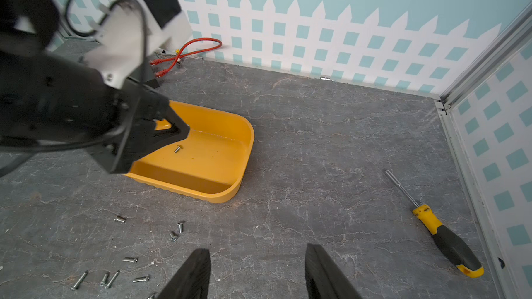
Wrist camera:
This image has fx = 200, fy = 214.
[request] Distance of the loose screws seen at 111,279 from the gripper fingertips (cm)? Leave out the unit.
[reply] 33.2
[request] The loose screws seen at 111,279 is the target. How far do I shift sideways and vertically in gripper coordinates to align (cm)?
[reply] left 22.6 and down 21.1
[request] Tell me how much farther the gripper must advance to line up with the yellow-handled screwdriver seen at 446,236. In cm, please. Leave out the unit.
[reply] 16.7
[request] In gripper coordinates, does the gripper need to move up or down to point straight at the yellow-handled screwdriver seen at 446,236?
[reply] down
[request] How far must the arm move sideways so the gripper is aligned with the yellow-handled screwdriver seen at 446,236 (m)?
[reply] right 0.305
